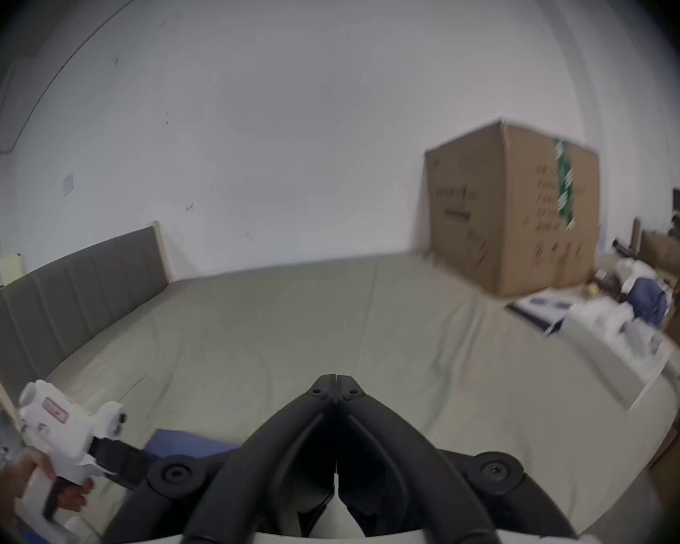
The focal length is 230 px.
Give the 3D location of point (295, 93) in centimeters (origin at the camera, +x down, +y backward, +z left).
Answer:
(-87.6, -90.1, 21.1)

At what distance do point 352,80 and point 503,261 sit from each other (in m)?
1.040

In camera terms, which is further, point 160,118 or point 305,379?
point 160,118

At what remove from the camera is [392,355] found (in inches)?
16.99

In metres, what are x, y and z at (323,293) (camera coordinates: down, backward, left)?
(0.069, -0.757, 0.054)

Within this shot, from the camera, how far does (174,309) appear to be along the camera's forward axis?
744mm

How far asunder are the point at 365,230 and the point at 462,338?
781mm

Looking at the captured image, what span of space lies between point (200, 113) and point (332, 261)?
108.7 centimetres

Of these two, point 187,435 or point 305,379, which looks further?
point 305,379

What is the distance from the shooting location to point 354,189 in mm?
1067

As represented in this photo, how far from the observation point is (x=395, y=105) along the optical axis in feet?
3.034

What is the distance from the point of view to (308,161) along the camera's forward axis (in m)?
1.021

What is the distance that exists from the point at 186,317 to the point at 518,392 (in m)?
0.914

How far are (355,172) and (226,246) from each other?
0.767 m

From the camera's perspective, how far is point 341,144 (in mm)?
995

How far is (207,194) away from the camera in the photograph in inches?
41.33

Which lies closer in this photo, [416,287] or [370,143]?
[416,287]

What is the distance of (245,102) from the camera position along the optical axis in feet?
2.961

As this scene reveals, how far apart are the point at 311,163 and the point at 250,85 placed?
55.9 centimetres

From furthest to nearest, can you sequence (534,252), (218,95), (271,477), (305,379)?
(218,95)
(534,252)
(305,379)
(271,477)

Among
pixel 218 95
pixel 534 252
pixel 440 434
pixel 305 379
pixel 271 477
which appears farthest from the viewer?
pixel 218 95

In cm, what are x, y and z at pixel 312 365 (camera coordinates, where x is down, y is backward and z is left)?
(18.2, -42.4, 5.4)

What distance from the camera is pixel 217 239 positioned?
3.693 ft
